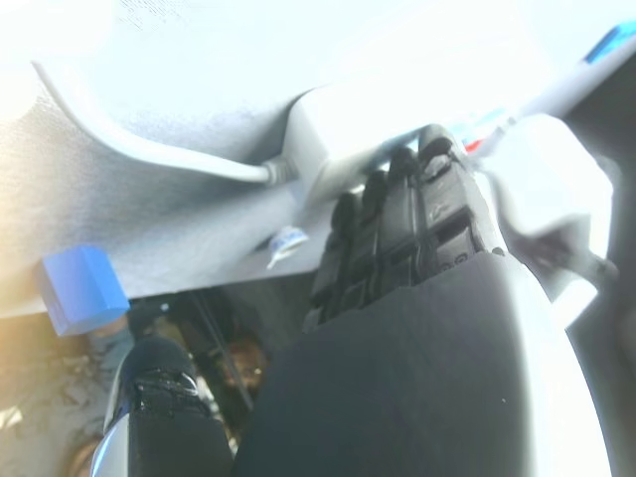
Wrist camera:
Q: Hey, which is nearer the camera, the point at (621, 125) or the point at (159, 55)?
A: the point at (159, 55)
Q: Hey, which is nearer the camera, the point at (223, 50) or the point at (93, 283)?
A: the point at (223, 50)
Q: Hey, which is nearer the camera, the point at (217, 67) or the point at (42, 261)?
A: the point at (217, 67)
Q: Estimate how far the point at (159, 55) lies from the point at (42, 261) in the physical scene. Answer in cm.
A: around 12.9 centimeters
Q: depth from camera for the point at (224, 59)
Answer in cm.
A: around 10.5 centimeters
